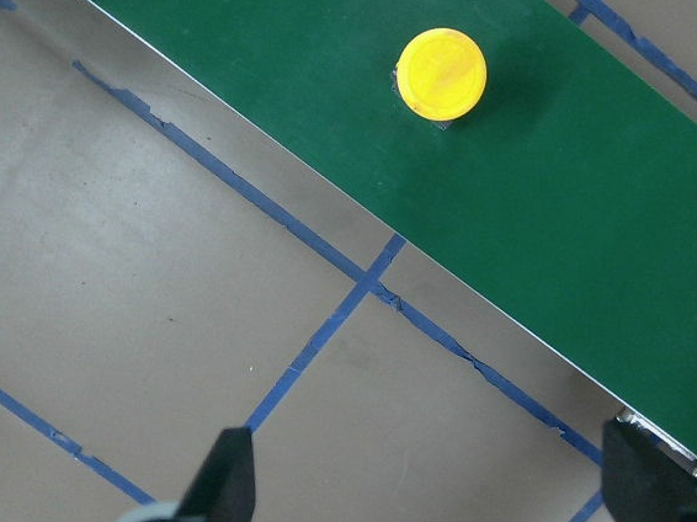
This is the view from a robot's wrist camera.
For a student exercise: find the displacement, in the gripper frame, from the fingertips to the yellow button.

Move 2 centimetres right, 12 centimetres up and 13 centimetres forward.

